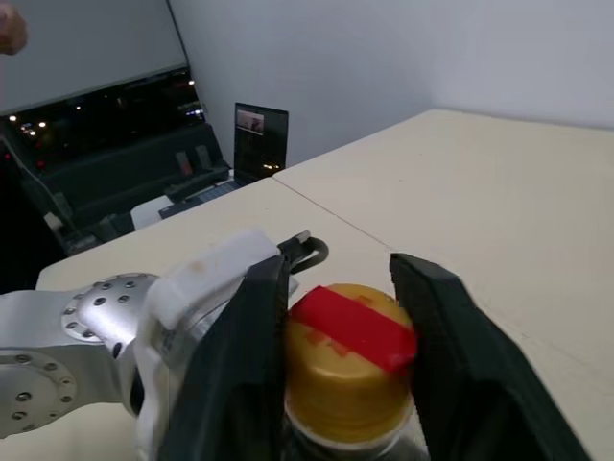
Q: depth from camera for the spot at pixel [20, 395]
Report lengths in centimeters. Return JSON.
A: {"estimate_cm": 18}
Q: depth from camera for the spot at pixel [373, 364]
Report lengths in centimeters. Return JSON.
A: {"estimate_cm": 7}
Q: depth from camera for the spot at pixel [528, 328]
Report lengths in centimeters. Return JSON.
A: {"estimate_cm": 26}
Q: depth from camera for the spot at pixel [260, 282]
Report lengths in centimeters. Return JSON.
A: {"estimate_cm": 8}
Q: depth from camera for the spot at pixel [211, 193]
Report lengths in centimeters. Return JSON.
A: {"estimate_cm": 92}
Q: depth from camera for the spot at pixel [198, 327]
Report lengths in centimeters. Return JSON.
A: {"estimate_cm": 10}
